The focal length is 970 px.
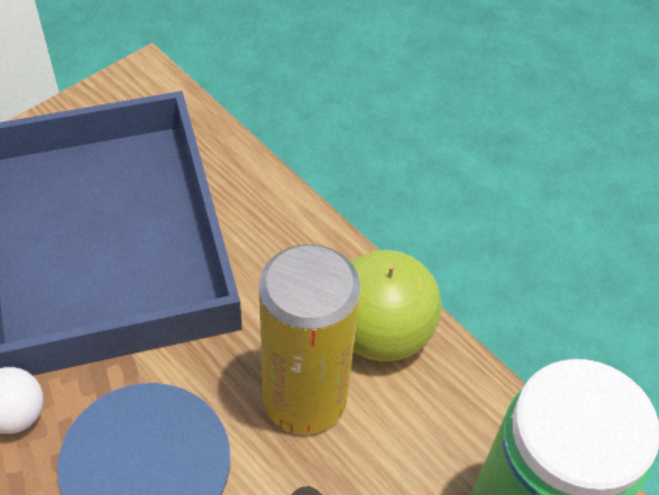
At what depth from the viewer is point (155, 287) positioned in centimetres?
65.3

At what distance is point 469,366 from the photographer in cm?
63.2

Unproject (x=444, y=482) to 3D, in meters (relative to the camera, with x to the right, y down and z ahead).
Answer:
(0.069, 0.142, 0.584)

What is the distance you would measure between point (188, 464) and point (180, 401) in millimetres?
43

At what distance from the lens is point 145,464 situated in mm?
578

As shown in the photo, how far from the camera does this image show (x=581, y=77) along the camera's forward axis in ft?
6.286

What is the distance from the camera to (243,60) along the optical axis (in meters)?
1.907

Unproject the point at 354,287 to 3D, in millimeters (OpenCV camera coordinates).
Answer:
(13, 21, 504)

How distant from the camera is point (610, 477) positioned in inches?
17.29

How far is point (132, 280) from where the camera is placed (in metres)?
0.656

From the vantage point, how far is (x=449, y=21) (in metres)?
1.996
